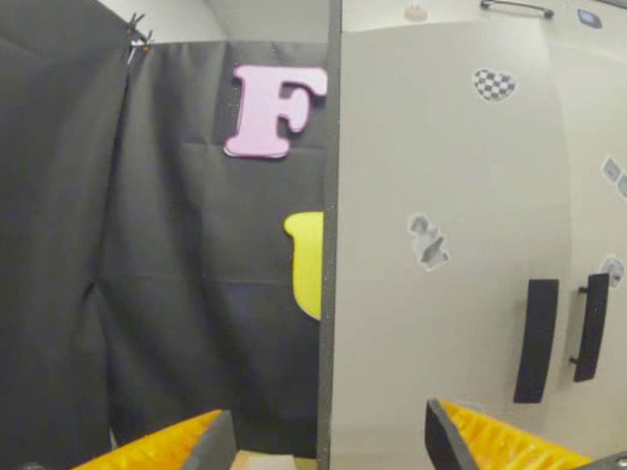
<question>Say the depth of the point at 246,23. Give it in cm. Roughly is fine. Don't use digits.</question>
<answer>Two hundred forty-seven centimetres</answer>
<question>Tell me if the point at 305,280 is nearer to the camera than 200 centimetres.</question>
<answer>Yes</answer>
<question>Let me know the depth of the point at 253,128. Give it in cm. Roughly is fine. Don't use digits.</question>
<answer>One hundred nine centimetres</answer>
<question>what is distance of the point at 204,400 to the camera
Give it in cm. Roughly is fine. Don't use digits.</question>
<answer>Ninety-three centimetres</answer>
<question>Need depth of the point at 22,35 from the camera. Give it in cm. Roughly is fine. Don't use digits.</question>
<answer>Sixty-four centimetres</answer>
